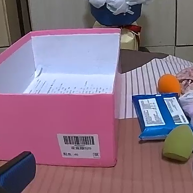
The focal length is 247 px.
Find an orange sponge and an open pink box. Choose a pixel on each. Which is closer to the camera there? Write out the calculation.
Orange sponge: pixel (169, 84), depth ~ 44.8 cm
Open pink box: pixel (50, 121), depth ~ 27.3 cm
Compare the depths: 27.3 < 44.8
Closer to the camera: open pink box
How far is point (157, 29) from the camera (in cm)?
115.0
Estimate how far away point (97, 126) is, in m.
0.27
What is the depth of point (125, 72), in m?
0.56
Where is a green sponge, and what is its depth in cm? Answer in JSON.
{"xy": [178, 140], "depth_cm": 30.4}
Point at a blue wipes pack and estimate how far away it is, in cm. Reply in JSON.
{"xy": [160, 116], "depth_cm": 37.0}
